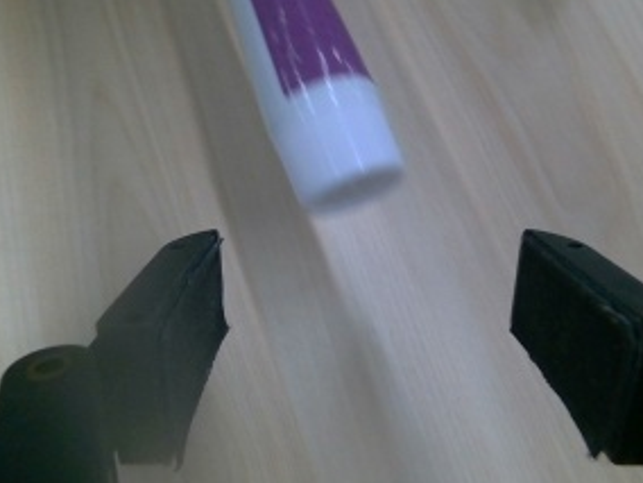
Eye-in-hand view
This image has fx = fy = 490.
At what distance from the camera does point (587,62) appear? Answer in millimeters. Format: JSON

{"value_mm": 214}

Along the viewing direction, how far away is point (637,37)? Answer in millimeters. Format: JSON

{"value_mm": 220}

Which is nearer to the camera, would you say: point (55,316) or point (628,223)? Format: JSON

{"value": "point (55,316)"}

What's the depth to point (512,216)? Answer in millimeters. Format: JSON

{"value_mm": 191}

